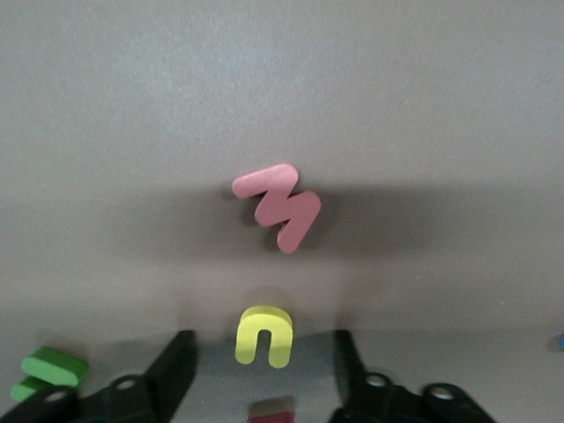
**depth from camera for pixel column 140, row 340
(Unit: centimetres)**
14.9

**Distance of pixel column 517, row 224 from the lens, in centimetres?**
14.0

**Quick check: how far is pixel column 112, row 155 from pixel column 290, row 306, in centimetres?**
9.4

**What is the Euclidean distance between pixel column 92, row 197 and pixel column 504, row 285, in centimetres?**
17.5

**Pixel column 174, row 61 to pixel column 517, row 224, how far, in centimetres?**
15.1

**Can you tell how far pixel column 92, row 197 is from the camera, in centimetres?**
13.6

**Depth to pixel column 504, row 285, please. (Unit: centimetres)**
14.6

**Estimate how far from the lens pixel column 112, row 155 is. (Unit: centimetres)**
13.3

